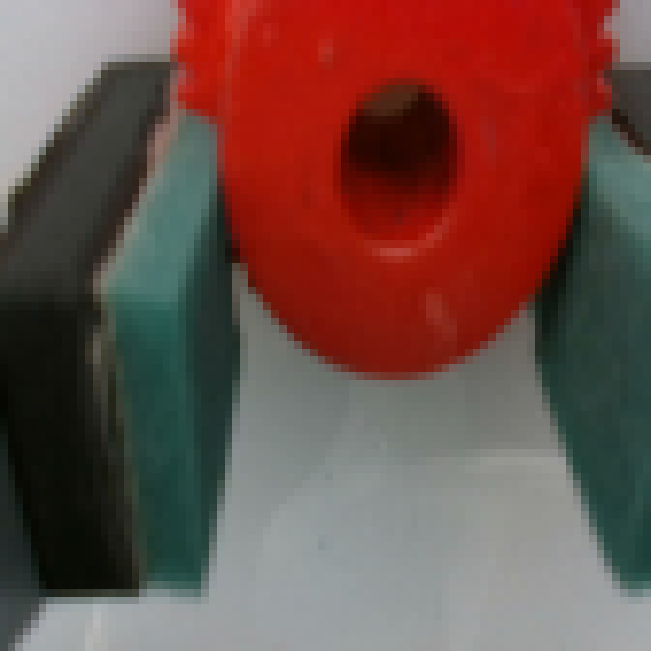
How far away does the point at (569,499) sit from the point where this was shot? 24.1 centimeters.
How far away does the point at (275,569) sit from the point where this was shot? 25.3 centimeters.
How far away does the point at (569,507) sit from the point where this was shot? 24.3 centimeters.
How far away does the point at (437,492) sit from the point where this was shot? 23.5 centimeters.
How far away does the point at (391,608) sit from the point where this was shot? 25.5 centimeters.
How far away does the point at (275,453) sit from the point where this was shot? 23.3 centimeters.
